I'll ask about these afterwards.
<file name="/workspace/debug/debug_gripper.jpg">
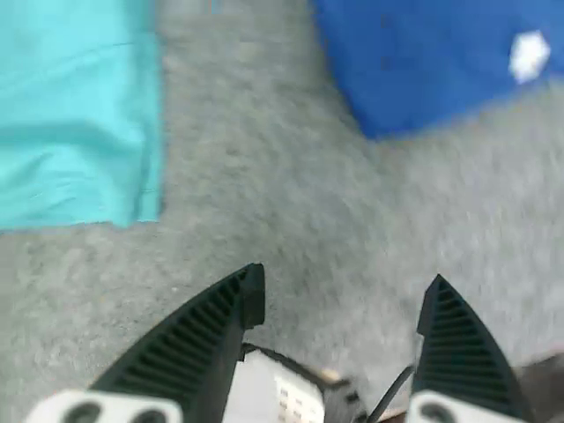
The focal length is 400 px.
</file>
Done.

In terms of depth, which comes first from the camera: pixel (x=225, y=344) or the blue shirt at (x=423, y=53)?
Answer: pixel (x=225, y=344)
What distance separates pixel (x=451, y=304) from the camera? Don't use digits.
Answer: four inches
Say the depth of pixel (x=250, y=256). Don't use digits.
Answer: nine inches
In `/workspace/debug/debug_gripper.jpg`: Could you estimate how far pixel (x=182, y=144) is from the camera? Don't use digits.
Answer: nine inches
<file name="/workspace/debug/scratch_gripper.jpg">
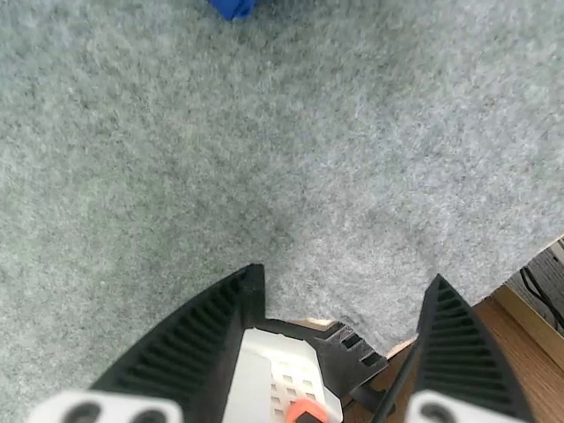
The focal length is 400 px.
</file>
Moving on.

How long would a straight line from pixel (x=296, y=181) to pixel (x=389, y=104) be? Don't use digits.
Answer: two inches
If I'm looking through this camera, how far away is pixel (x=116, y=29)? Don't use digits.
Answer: seven inches
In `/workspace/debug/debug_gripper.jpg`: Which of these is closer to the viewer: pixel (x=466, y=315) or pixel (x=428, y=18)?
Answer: pixel (x=466, y=315)
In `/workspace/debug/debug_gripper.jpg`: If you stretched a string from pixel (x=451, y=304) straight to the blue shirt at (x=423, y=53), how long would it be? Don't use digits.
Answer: five inches
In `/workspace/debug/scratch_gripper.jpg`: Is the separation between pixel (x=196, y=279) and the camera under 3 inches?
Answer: nope
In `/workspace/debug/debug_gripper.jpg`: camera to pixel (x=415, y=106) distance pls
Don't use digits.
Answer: eight inches
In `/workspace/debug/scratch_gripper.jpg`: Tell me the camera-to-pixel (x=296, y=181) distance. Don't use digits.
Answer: seven inches
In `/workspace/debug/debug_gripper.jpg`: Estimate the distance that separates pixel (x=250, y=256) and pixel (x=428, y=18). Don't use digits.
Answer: six inches
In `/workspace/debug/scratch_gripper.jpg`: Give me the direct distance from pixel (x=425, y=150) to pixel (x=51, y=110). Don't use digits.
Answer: seven inches
